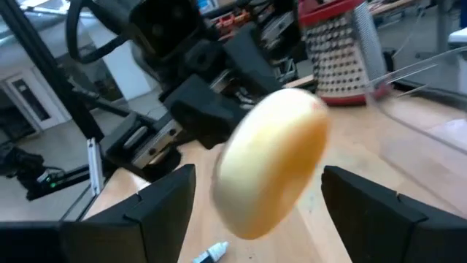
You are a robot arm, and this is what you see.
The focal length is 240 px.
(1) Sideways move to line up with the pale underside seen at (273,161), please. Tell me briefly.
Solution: From here, 5 millimetres to the right.
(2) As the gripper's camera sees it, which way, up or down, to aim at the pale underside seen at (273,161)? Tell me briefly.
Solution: The answer is up.
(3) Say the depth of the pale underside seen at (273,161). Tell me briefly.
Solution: Close to 93 millimetres.
